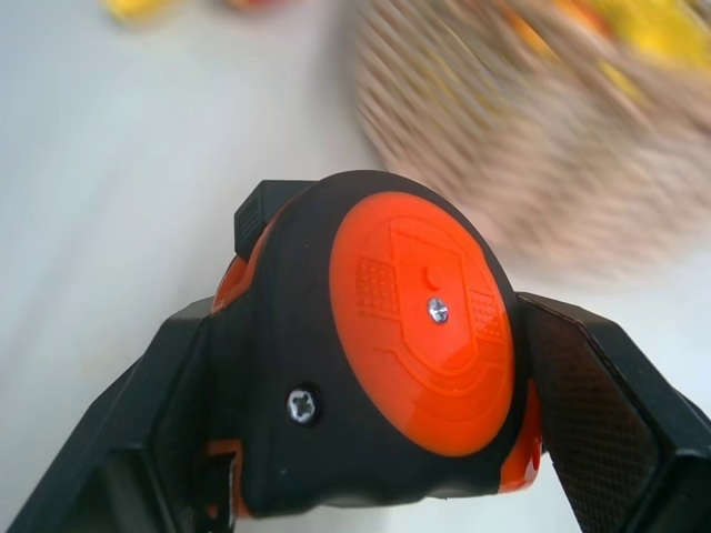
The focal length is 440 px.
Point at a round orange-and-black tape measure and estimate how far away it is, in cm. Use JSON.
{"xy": [383, 360], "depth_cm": 7.4}
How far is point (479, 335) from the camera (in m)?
0.086
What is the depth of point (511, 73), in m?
0.146
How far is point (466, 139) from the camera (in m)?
0.178
